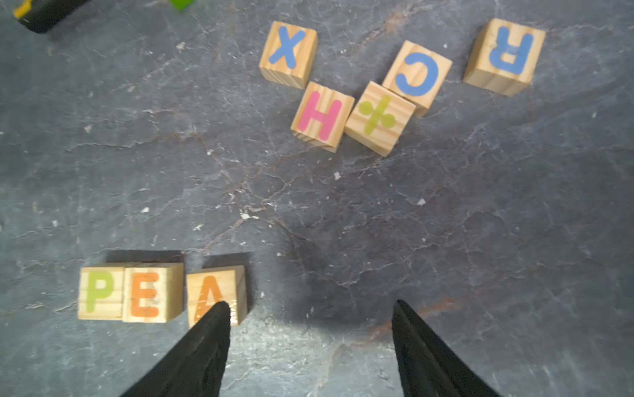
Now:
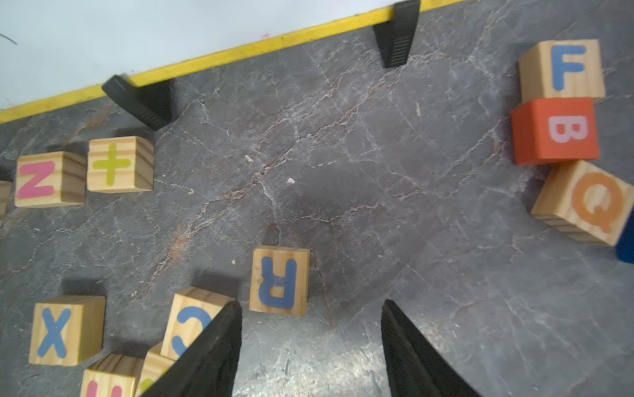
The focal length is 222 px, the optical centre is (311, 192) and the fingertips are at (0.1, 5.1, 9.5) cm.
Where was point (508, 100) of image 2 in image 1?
out of view
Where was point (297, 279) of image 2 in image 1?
[531, 51]
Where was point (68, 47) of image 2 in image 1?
out of view
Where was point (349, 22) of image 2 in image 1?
out of view
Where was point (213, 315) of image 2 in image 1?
[440, 66]
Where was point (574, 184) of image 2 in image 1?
out of view
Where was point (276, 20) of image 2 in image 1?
out of view
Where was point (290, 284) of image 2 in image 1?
[523, 54]
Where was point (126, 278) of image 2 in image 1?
[338, 37]
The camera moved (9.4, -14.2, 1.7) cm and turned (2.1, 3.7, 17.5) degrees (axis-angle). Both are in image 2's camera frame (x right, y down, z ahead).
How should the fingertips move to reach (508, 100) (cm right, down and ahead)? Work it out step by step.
Match in image 1: out of view, so can't triangulate
Depth ≈ 13.1 cm
Right of the camera ≈ 11.7 cm
Down from the camera ≈ -5.0 cm
From the fingertips = (right, down, depth) − fingertips = (11.7, -5.0, 13.1) − (0.1, 5.1, 9.5) = (11.6, -10.1, 3.6) cm
Between the fingers? no
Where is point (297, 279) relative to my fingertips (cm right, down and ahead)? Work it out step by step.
Match in image 1: (531, 51)
Lens distortion: small
With the camera's turn undone = (531, 51) rotated by (-2.1, -3.7, -17.5) degrees = (453, 16)
Shift in y = 16 − 279 = -263 px
Pixels from centre = 16 − 192 = -176 px
Depth = (focal length × move down − pixels from centre × move ahead) ÷ shift = (222 × (-14.2) − (-176) × 1.7) ÷ (-263) = (-3152.4 − (-299.2)) ÷ (-263) = -2853.2 ÷ (-263) = 10.8 cm
Right of the camera ≈ -0.7 cm
Down from the camera ≈ 3.9 cm
From the fingertips = (right, down, depth) − fingertips = (-0.7, 3.9, 10.8) − (0.1, 5.1, 9.5) = (-0.8, -1.2, 1.3) cm
Between the fingers? no
